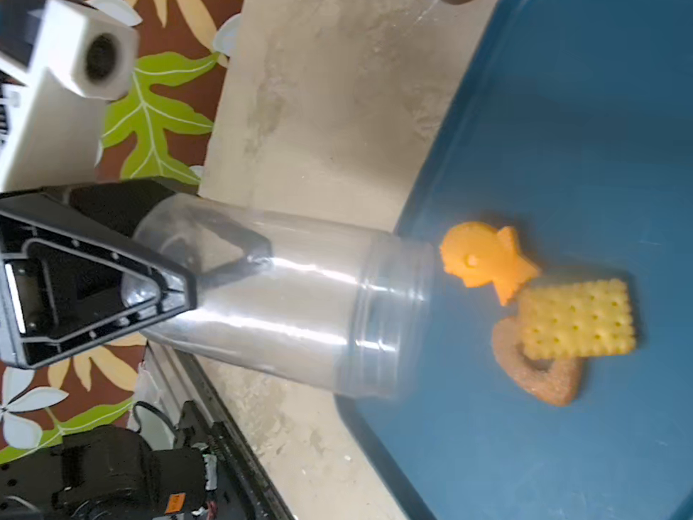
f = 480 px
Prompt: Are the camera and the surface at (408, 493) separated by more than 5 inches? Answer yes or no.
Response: yes

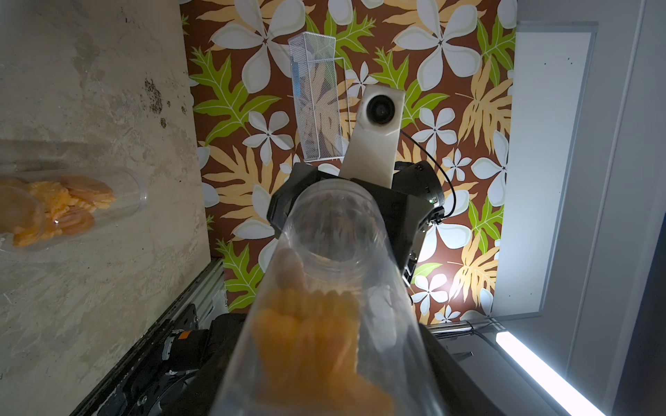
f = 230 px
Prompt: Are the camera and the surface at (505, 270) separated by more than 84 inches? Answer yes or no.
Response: no

